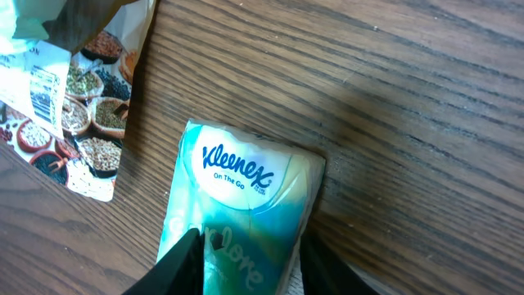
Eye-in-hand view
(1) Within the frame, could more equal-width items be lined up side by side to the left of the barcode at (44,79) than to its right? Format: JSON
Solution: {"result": "no"}
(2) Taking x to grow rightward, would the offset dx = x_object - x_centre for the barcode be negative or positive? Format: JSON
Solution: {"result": "negative"}
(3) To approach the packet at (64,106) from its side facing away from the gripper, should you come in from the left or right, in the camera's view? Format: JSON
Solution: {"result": "left"}
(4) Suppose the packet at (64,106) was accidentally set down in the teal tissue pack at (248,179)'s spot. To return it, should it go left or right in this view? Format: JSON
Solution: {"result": "left"}
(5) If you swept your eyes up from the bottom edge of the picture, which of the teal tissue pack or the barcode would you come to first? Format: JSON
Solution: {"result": "the teal tissue pack"}
